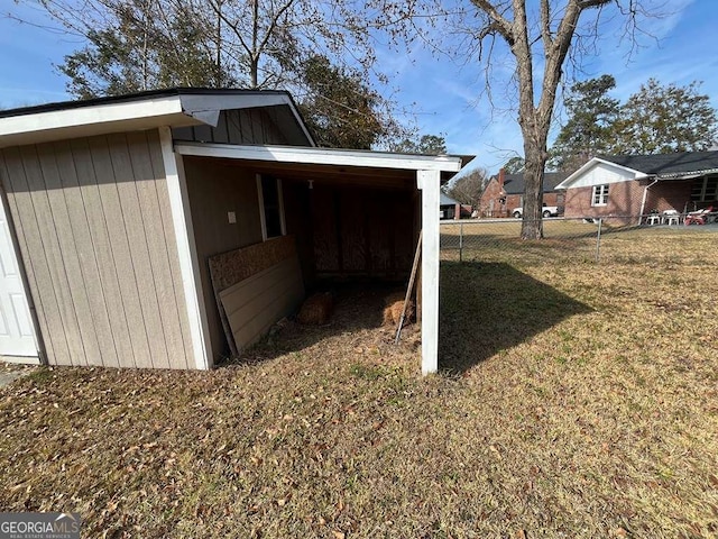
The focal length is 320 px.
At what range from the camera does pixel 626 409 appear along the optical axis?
281 cm

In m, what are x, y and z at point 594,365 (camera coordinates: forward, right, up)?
(3.56, 2.63, -1.07)

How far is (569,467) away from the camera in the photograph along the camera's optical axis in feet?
7.30

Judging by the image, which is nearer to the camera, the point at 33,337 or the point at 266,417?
the point at 266,417

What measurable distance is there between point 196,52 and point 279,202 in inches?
325

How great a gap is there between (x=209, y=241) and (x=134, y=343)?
1.48m

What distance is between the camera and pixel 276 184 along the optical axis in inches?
233

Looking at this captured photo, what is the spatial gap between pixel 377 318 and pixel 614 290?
4.64 m

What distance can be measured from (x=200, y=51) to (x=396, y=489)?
43.2ft

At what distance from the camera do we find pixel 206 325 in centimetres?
364

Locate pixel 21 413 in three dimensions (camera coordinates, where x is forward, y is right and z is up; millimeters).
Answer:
(3020, -3196, -1367)

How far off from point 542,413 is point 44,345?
559 centimetres

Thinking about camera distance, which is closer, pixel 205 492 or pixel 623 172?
pixel 205 492

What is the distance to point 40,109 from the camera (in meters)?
2.91

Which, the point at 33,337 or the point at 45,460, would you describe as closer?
the point at 45,460

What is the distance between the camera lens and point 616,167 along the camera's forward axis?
1998 cm

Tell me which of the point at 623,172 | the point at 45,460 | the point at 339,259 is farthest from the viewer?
the point at 623,172

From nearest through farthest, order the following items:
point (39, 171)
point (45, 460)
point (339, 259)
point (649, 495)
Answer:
point (649, 495) < point (45, 460) < point (39, 171) < point (339, 259)

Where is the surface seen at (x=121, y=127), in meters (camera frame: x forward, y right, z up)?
(3.08, -2.29, 1.37)

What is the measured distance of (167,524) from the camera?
1.92 meters

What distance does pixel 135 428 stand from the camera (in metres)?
2.78

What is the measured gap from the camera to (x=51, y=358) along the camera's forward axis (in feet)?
12.9

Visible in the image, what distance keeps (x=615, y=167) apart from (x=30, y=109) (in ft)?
86.1
